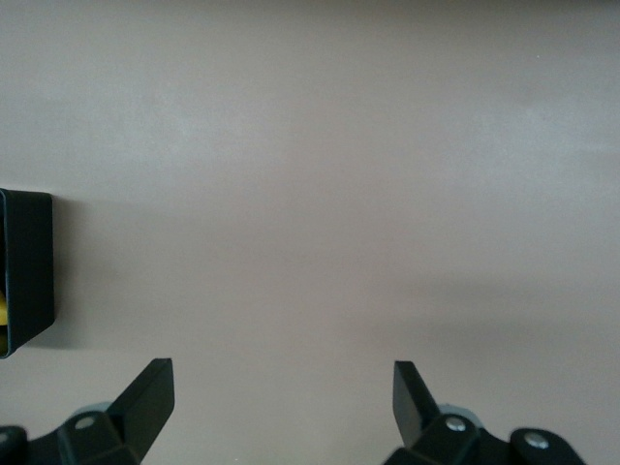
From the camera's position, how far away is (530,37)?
1.811ft

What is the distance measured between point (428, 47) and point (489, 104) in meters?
0.125

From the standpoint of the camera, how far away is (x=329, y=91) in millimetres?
567

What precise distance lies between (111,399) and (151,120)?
0.468 meters

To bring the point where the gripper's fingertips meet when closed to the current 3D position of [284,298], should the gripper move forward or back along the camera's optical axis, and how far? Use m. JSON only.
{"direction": "forward", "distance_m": 0.441}

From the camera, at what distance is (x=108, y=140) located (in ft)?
1.908

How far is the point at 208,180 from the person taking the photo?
0.586 meters

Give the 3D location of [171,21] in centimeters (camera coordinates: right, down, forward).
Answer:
(-21.2, -32.0, 55.9)

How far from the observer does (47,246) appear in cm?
58.0

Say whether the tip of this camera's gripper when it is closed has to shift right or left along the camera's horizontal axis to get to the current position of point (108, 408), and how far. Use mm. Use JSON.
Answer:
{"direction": "left", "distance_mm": 53}

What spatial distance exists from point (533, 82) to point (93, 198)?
0.703m

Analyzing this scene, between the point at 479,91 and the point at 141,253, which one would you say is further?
the point at 141,253

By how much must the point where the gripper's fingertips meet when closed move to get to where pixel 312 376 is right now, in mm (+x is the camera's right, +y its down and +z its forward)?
(11, 176, 455)

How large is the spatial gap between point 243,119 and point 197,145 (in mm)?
83

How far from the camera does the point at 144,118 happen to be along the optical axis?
0.577m

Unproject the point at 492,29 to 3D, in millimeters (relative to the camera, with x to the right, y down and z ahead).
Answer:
(268, -304, 552)

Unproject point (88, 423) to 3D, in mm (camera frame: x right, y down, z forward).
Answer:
(-62, 53, 104)

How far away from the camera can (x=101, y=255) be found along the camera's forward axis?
23.72 inches

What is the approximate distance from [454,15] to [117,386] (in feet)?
2.615

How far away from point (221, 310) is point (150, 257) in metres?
0.142

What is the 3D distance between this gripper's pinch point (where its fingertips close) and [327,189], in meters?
0.441

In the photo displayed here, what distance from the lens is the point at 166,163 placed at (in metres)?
0.584

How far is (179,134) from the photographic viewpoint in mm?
578
